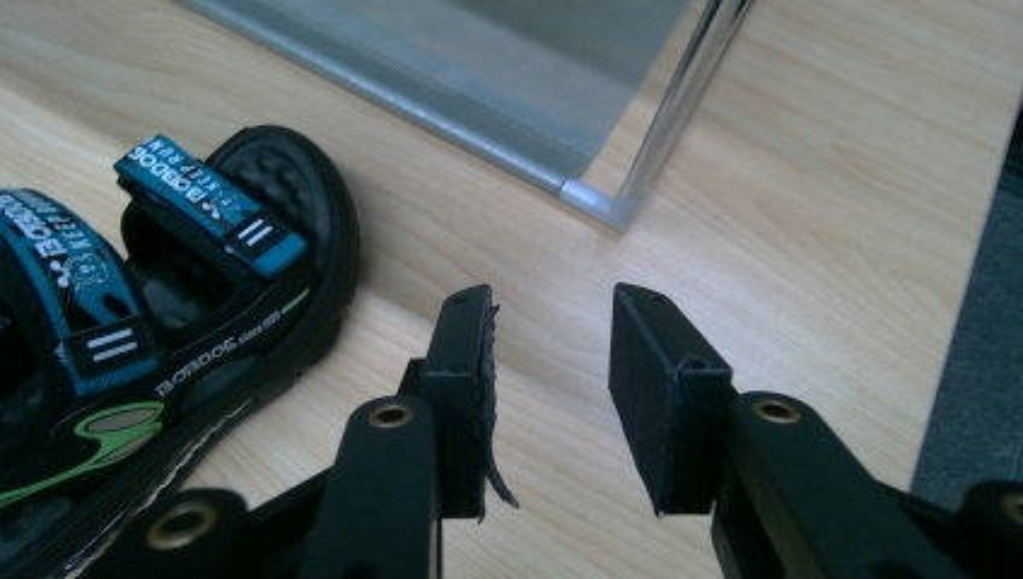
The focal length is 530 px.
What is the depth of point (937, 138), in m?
0.276
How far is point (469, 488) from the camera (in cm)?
7.9
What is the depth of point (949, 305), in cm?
24.1
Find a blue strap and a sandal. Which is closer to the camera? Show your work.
Blue strap: at (165, 174), depth: about 17.3 cm
Sandal: at (158, 341), depth: about 15.2 cm
Depths: 15.2 < 17.3
Closer: sandal
